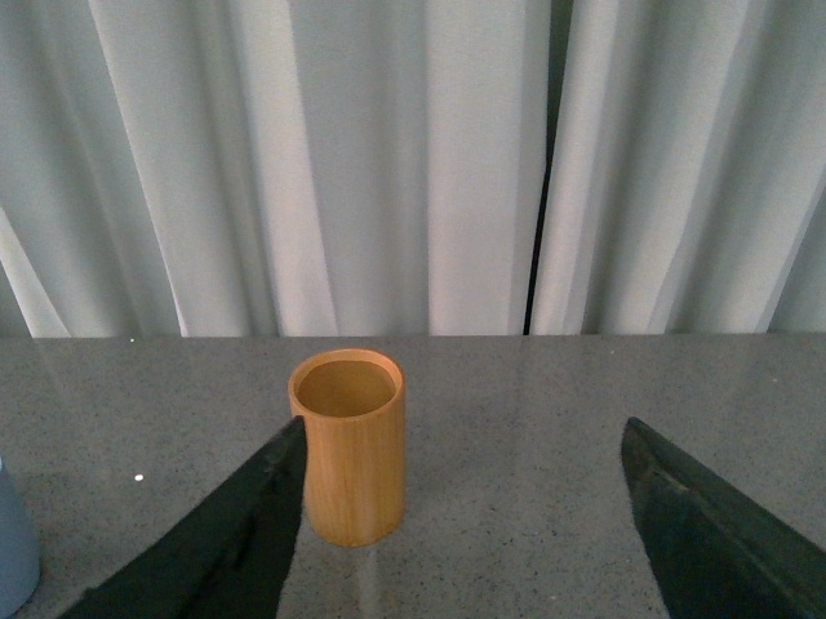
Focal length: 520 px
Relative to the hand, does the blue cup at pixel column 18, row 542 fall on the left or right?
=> left
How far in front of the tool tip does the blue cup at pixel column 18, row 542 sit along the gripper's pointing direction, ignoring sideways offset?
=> roughly 150 millimetres
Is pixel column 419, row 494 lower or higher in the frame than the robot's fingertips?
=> lower
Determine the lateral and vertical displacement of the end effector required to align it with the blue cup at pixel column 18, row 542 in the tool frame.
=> 282 millimetres to the left and 242 millimetres down
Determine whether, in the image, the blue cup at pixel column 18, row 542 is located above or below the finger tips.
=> below
